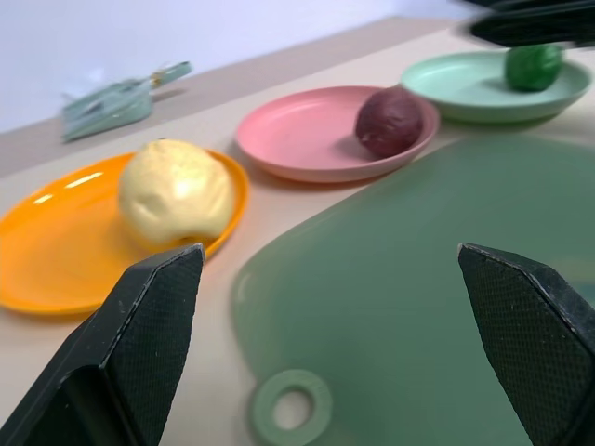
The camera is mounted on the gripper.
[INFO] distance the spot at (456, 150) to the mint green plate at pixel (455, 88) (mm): 156
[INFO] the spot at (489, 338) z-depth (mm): 86
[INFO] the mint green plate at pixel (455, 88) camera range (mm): 440
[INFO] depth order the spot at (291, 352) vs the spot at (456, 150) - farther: spot at (456, 150)
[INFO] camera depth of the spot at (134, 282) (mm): 71
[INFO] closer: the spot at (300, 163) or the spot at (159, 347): spot at (159, 347)
